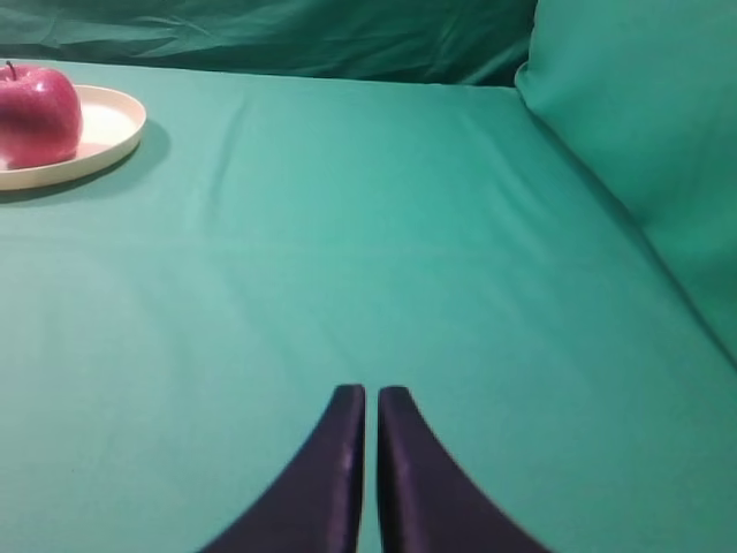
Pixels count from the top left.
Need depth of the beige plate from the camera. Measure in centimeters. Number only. 53.0
